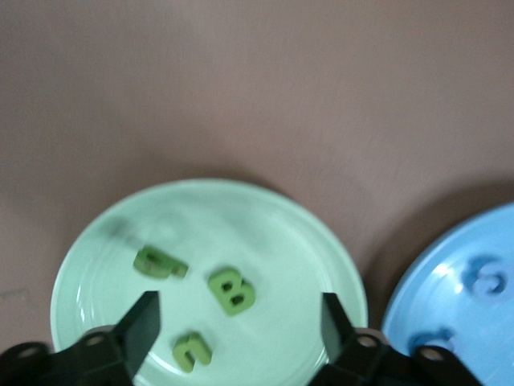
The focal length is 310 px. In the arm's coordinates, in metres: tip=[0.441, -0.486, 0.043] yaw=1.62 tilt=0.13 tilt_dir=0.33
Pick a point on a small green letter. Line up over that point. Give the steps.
Small green letter: pixel (234, 293)
Spot straight below the gripper: (241, 280)
Gap right in the picture: about -0.003 m
Gap up in the picture: about -0.008 m
Picture right, in the arm's axes = (cos(yaw), sin(yaw)) = (cos(1.62), sin(1.62)) = (-0.049, 0.999)
Picture up, in the arm's axes = (-sin(yaw), cos(yaw)) = (-0.999, -0.049)
Move = gap right * picture right + gap up * picture up = -0.003 * (-0.049, 0.999) + (-0.008) * (-0.999, -0.049) = (0.008, -0.003) m
Goal = tip + move = (0.441, -0.486) + (0.008, -0.003) = (0.449, -0.489) m
Distance to move = sqrt(0.008^2 + (-0.003)^2) = 0.009 m
Lined up already (within 0.02 m)? 0.009 < 0.02, so yes
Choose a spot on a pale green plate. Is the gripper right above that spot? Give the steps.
Pale green plate: pixel (217, 224)
Spot straight below the gripper: (241, 280)
Gap right in the picture: about -0.014 m
Gap up in the picture: about 0.036 m
Picture right, in the arm's axes = (cos(yaw), sin(yaw)) = (cos(1.62), sin(1.62)) = (-0.049, 0.999)
Picture up, in the arm's axes = (-sin(yaw), cos(yaw)) = (-0.999, -0.049)
Move = gap right * picture right + gap up * picture up = -0.014 * (-0.049, 0.999) + 0.036 * (-0.999, -0.049) = (-0.035, -0.016) m
Goal = tip + move = (0.441, -0.486) + (-0.035, -0.016) = (0.406, -0.502) m
Distance to move = sqrt((-0.035)^2 + (-0.016)^2) = 0.038 m
Lined up (within 0.02 m)? 0.038 >= 0.02, so no
